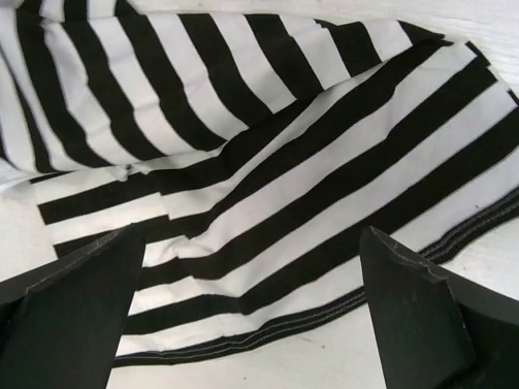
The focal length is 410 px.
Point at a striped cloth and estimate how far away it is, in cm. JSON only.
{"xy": [254, 138], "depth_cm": 28.6}
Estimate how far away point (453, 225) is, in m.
0.257
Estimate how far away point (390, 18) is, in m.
0.248
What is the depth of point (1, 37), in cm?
32.2
